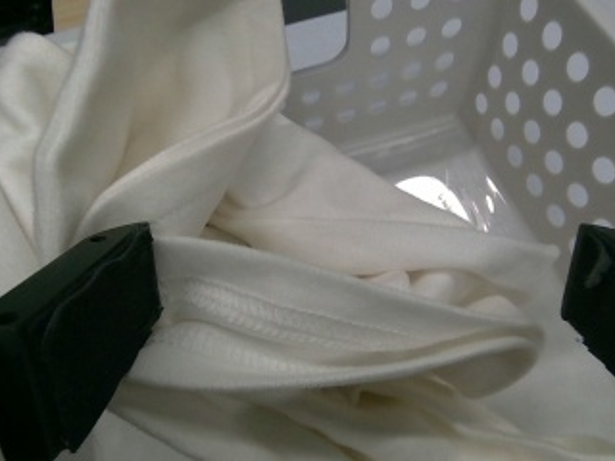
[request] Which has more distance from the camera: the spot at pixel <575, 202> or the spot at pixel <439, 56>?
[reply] spot at pixel <439, 56>
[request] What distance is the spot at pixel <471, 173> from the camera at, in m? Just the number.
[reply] 0.194
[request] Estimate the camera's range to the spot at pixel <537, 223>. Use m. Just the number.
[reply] 0.173
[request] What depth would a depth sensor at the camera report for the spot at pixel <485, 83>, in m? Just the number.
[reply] 0.178
